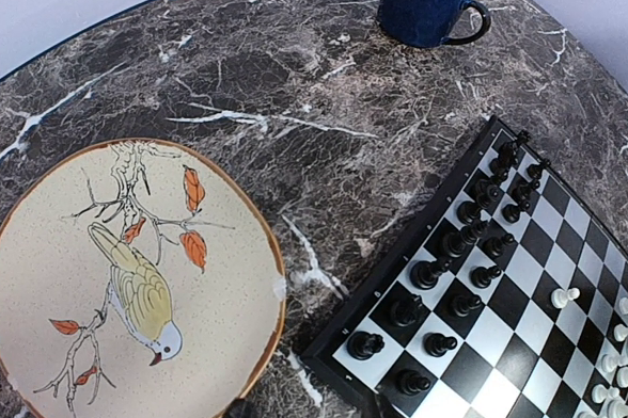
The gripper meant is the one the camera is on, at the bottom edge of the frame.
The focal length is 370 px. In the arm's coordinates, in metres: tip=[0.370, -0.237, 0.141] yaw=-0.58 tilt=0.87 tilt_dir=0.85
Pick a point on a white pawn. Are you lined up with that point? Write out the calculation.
White pawn: pixel (561, 296)
Where the gripper would land if it went straight down: (276, 393)
Offset right in the picture ~ 0.217 m
Offset up in the picture ~ 0.050 m
Picture right, in the arm's axes = (cos(yaw), sin(yaw)) = (cos(-0.58), sin(-0.58)) = (0.836, -0.548)
Picture up, in the arm's axes = (-sin(yaw), cos(yaw)) = (0.548, 0.836)
Move = offset right * picture right + offset up * picture up = 0.217 * (0.836, -0.548) + 0.050 * (0.548, 0.836) = (0.209, -0.077) m
New position = tip + move = (0.370, -0.237) + (0.209, -0.077) = (0.579, -0.314) m
Length of the move = sqrt(0.209**2 + (-0.077)**2) = 0.223 m
Lined up (within 0.02 m)? 0.223 >= 0.02, so no
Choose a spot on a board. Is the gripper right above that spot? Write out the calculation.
Board: pixel (504, 400)
Where the gripper would land if it went straight down: (276, 393)
Offset right in the picture ~ 0.154 m
Offset up in the picture ~ -0.018 m
Picture right, in the arm's axes = (cos(yaw), sin(yaw)) = (cos(-0.58), sin(-0.58)) = (0.836, -0.548)
Picture up, in the arm's axes = (-sin(yaw), cos(yaw)) = (0.548, 0.836)
Move = offset right * picture right + offset up * picture up = 0.154 * (0.836, -0.548) + (-0.018) * (0.548, 0.836) = (0.119, -0.099) m
New position = tip + move = (0.370, -0.237) + (0.119, -0.099) = (0.489, -0.336) m
Length of the move = sqrt(0.119**2 + (-0.099)**2) = 0.155 m
Lined up (within 0.02 m)? 0.155 >= 0.02, so no
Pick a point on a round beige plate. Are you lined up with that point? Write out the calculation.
Round beige plate: pixel (134, 283)
Where the gripper would land if it went straight down: (276, 393)
Offset right in the picture ~ -0.092 m
Offset up in the picture ~ 0.063 m
Picture right, in the arm's axes = (cos(yaw), sin(yaw)) = (cos(-0.58), sin(-0.58)) = (0.836, -0.548)
Picture up, in the arm's axes = (-sin(yaw), cos(yaw)) = (0.548, 0.836)
Move = offset right * picture right + offset up * picture up = -0.092 * (0.836, -0.548) + 0.063 * (0.548, 0.836) = (-0.042, 0.103) m
New position = tip + move = (0.370, -0.237) + (-0.042, 0.103) = (0.328, -0.134) m
Length of the move = sqrt((-0.042)**2 + 0.103**2) = 0.111 m
Lined up (within 0.02 m)? 0.111 >= 0.02, so no
